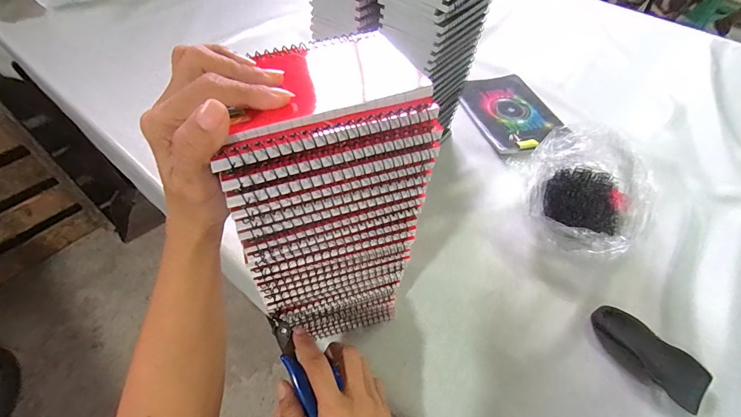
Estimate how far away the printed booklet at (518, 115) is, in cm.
67.2
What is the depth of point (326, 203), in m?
0.25
